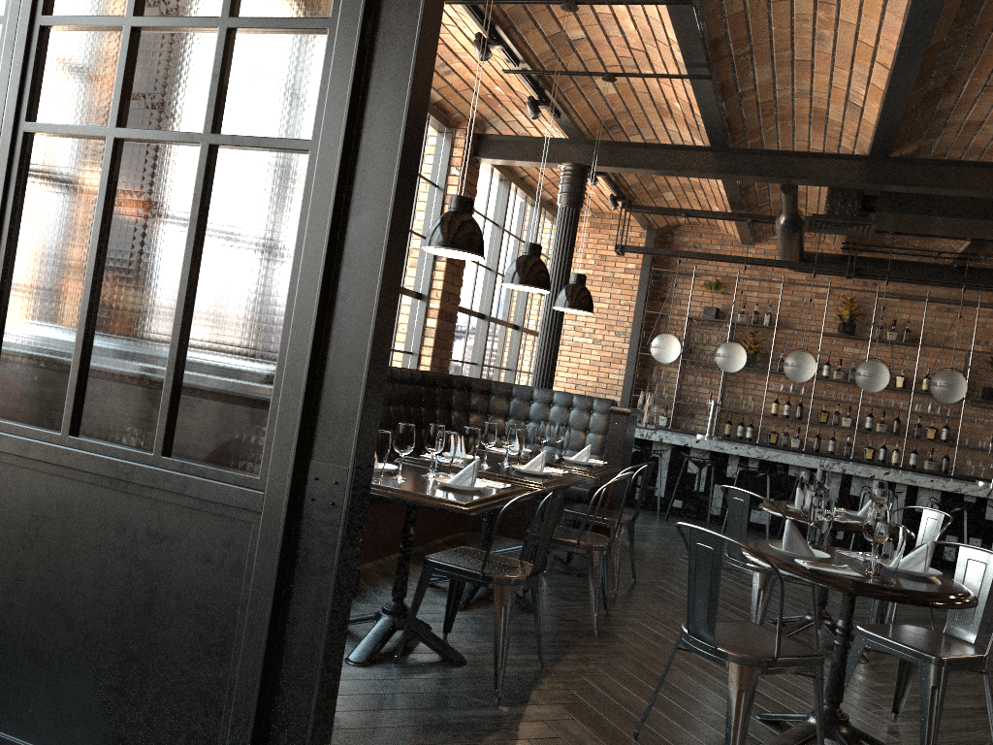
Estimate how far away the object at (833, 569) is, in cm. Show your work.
Opposite edges: (798, 564), (861, 573)
Physical span ≈ 23.4 cm
Span in pixels = √((861 - 798)² + (573 - 564)²) = 64 px
Focal length ≈ 860 px
Depth = focal length × physical span / span in pixels = 860 × 23.4 / 64 = 314.4 cm
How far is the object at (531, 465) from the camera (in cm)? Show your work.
Opposite edges: (515, 470), (548, 452)
Physical span ≈ 21.6 cm
Span in pixels = √((548 - 515)² + (470 - 452)²) = 38 px
Depth = focal length × physical span / span in pixels = 860 × 21.6 / 38 = 488.8 cm
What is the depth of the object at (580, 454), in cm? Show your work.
Opposite edges: (563, 460), (592, 446)
Physical span ≈ 21.9 cm
Span in pixels = √((592 - 563)² + (460 - 446)²) = 32 px
Depth = focal length × physical span / span in pixels = 860 × 21.9 / 32 = 588.6 cm
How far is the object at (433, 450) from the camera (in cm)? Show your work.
Opposite edges: (435, 423), (432, 478)
Physical span ≈ 25.4 cm
Span in pixels = √((435 - 432)² + (478 - 423)²) = 55 px
Depth = focal length × physical span / span in pixels = 860 × 25.4 / 55 = 397.2 cm
